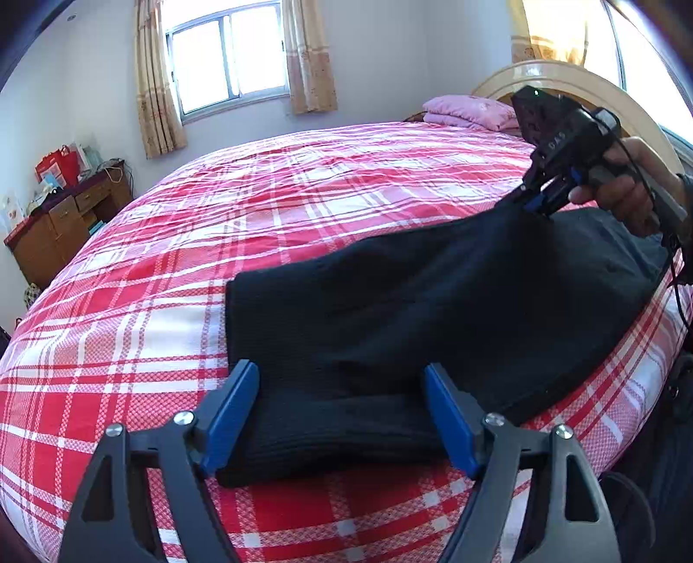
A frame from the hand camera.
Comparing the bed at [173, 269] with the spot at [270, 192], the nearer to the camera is the bed at [173, 269].
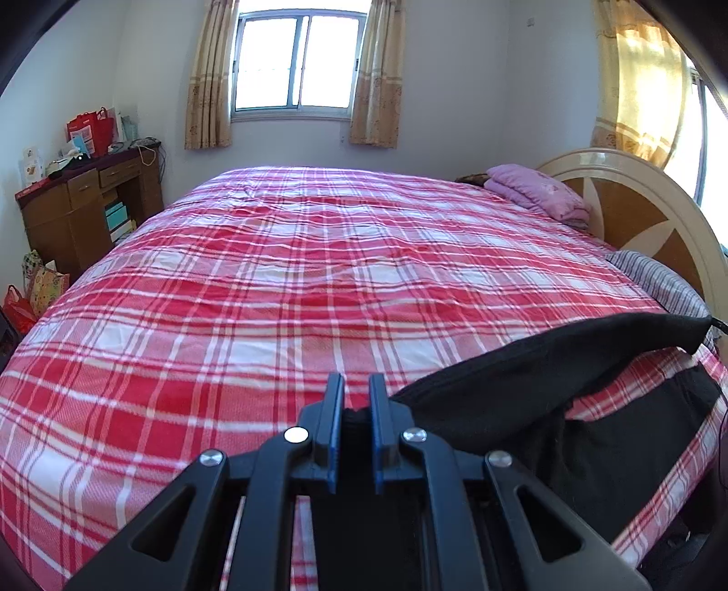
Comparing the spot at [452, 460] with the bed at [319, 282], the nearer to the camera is the spot at [452, 460].
